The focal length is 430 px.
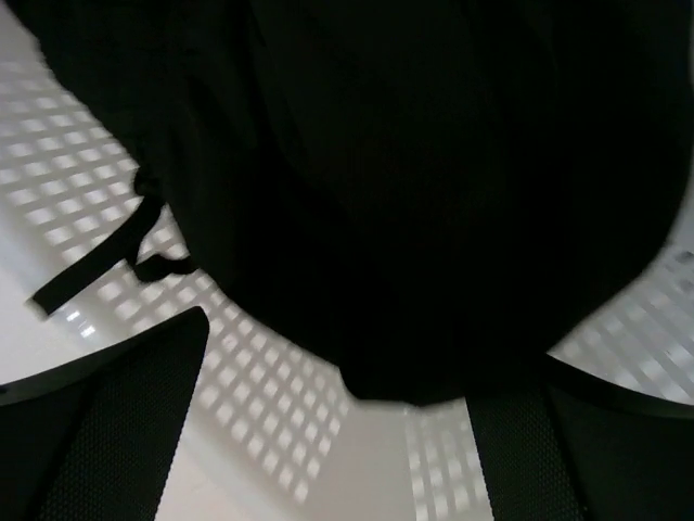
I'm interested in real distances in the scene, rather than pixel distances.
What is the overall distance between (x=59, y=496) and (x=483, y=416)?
3.75 inches

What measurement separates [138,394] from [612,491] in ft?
0.310

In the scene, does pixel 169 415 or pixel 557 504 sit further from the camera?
pixel 169 415

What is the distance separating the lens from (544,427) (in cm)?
7.8

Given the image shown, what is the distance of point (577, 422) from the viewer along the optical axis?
67 mm

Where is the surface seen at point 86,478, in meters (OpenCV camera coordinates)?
(-0.049, 0.040, 0.079)

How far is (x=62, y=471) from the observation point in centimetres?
7.2

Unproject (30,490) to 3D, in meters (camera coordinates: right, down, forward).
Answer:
(-0.050, 0.035, 0.067)

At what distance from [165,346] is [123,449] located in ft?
0.091

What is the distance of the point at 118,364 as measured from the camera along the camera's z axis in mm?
91

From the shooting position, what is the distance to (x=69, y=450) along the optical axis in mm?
74

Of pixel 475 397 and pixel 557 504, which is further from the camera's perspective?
pixel 475 397

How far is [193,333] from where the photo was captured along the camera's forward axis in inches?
5.19

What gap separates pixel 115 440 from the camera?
0.088 metres

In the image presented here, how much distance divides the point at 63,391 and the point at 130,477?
0.032 m

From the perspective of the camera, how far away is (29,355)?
30.6 centimetres

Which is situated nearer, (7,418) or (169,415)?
(7,418)
